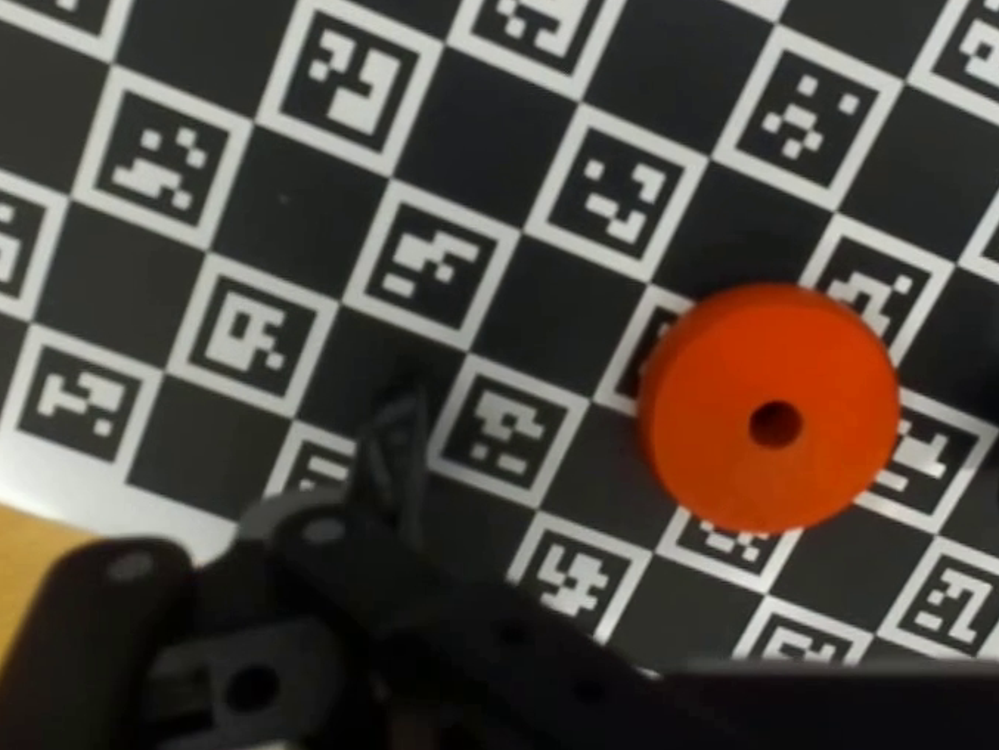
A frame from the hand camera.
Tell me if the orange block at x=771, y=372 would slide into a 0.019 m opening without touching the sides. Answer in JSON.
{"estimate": false}
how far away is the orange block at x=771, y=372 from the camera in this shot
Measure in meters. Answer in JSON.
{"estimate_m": 0.150}
